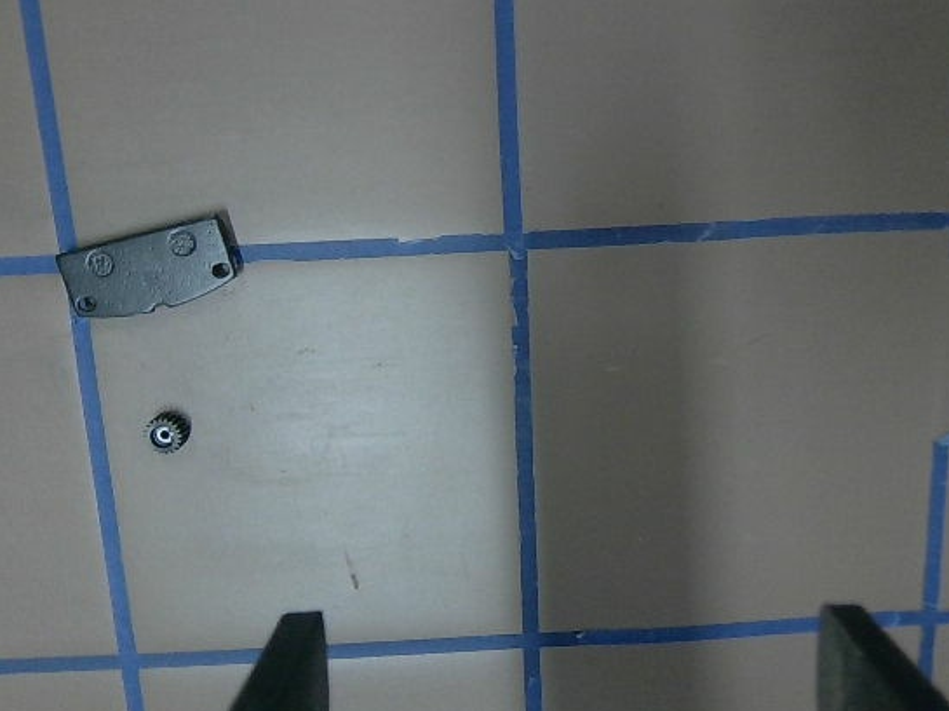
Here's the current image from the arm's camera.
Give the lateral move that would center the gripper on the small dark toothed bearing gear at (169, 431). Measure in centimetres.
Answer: Left: 19.9cm.
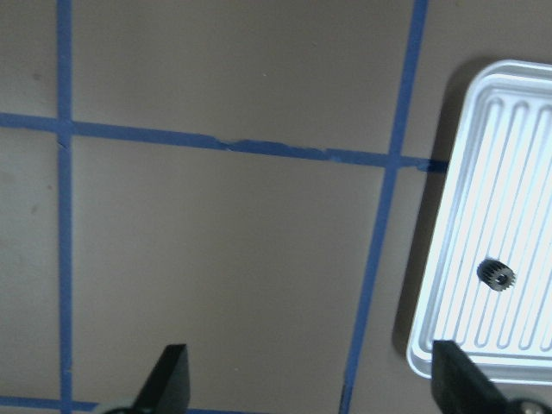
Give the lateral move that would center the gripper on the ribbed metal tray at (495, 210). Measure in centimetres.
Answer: Right: 15.9cm.
